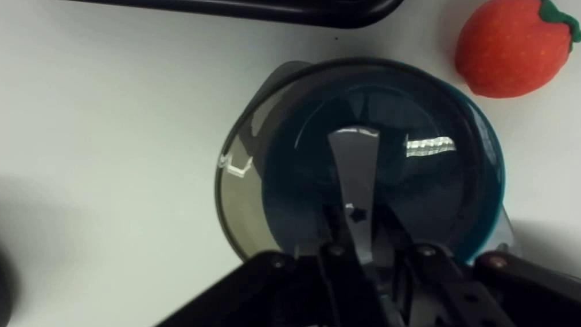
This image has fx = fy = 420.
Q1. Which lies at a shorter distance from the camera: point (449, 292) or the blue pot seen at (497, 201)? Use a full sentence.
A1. Of the two, point (449, 292) and the blue pot seen at (497, 201), the one nearest the camera is point (449, 292).

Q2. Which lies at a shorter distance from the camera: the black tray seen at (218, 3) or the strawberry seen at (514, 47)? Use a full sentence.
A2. Of the two, the black tray seen at (218, 3) and the strawberry seen at (514, 47), the one nearest the camera is the strawberry.

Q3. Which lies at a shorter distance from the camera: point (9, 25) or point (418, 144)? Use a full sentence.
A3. Of the two, point (9, 25) and point (418, 144), the one nearest the camera is point (418, 144).

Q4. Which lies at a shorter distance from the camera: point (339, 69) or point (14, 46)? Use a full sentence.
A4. Of the two, point (339, 69) and point (14, 46), the one nearest the camera is point (339, 69).

